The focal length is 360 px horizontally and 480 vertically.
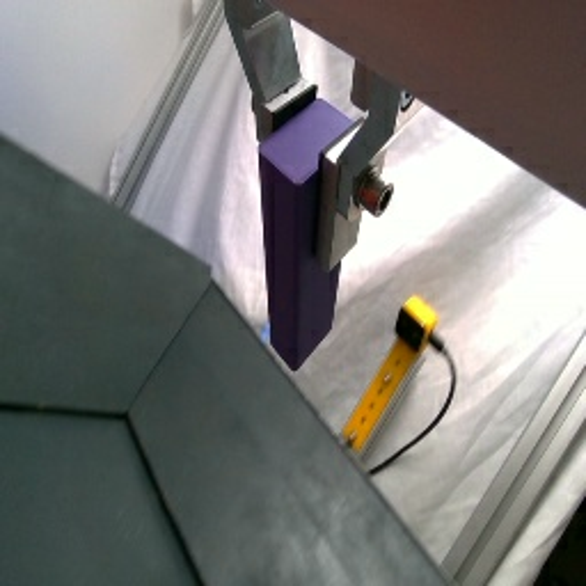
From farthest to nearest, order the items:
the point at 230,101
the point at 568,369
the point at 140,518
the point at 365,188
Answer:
the point at 230,101
the point at 568,369
the point at 140,518
the point at 365,188

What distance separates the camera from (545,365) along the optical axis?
453 millimetres

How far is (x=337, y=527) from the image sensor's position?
39.9 cm

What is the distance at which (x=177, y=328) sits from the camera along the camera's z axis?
0.553 metres

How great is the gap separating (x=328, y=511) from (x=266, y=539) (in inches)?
2.91

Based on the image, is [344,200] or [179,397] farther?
[179,397]

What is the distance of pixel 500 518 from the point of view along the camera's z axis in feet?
1.340

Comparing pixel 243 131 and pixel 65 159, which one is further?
pixel 65 159

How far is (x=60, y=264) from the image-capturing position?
16.07 inches

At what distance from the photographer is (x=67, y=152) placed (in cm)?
88.3

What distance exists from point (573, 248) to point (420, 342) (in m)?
0.221

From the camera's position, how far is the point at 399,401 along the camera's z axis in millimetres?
531

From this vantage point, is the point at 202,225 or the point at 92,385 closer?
the point at 92,385

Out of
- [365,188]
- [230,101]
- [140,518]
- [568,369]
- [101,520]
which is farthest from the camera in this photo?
[230,101]

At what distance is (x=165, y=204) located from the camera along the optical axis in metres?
0.865

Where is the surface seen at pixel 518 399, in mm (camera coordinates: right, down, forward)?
(301, 101, 460)

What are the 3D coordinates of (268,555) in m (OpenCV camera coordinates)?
(-0.018, 0.206, 0.377)

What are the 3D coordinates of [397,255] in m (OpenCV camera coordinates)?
(0.172, -0.047, 0.556)

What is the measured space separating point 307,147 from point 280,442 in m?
0.386

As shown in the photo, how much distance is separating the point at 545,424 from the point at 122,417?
51.9 cm

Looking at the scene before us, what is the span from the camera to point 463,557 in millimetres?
415

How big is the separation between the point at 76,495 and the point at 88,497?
0.011 m

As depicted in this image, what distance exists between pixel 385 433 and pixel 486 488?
0.455 feet
